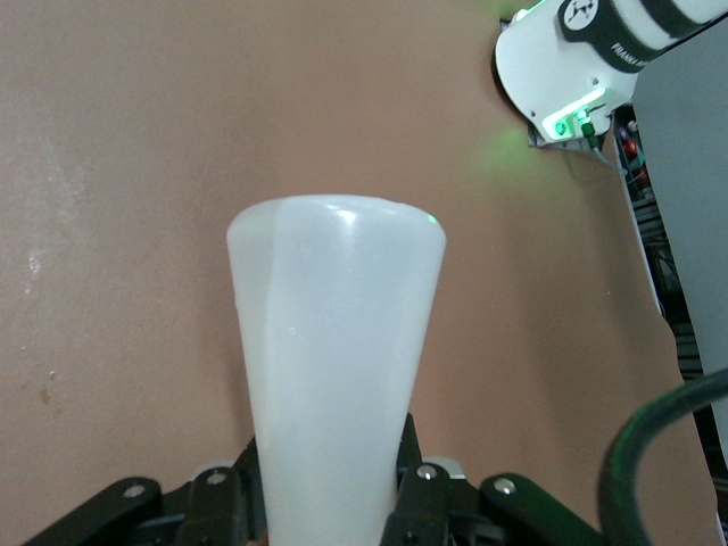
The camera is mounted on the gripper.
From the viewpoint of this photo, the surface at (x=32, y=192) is 288 mm away.
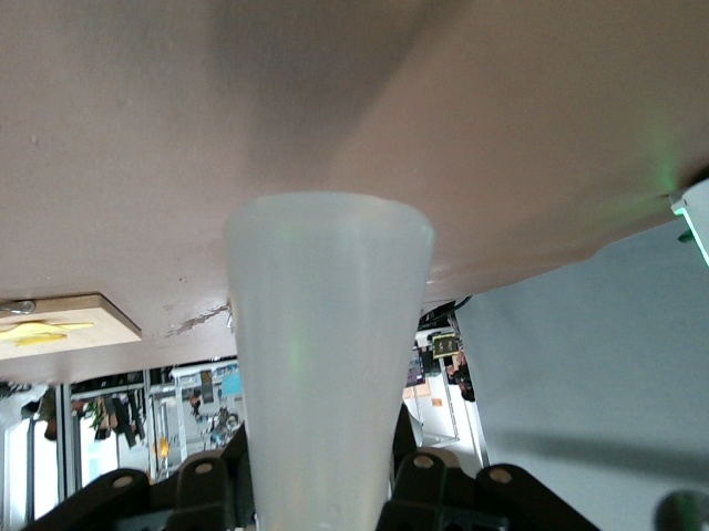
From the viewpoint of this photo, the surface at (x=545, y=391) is 1745 mm away.
